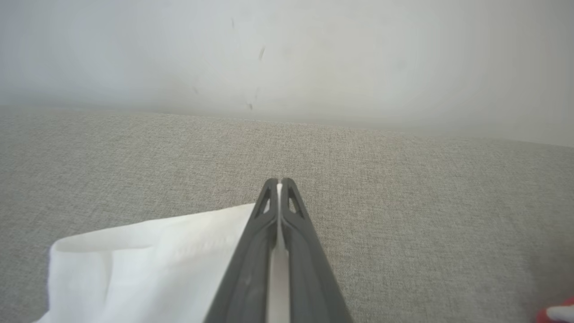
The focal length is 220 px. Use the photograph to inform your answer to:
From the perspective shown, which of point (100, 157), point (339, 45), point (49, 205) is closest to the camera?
point (49, 205)

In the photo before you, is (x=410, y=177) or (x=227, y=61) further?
(x=227, y=61)

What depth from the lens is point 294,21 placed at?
232 mm

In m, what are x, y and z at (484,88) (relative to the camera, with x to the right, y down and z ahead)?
(0.234, -0.085, 0.252)

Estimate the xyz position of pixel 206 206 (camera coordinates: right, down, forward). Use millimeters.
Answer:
(-56, 32, 154)

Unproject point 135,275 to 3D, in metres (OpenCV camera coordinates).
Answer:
(-0.086, 0.065, 0.123)

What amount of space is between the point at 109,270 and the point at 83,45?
1.111 ft

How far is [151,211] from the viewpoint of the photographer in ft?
0.50

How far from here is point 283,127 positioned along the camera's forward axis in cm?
21.4

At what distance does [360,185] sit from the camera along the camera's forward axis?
0.550 ft

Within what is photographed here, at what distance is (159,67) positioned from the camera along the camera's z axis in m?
0.31

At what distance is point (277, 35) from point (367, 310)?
26.2 cm

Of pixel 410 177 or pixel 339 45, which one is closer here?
pixel 410 177

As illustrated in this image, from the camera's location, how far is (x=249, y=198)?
0.16 metres

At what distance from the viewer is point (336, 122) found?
33.5 cm

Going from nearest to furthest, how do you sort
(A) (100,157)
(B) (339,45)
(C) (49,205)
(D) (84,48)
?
(C) (49,205), (A) (100,157), (B) (339,45), (D) (84,48)

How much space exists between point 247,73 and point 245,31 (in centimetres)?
5.4

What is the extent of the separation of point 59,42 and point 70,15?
64 millimetres

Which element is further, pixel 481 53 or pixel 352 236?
pixel 481 53

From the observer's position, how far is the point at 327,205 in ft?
0.51

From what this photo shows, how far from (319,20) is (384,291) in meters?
0.24

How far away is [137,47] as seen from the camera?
0.946 ft

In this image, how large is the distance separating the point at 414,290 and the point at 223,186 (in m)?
0.14
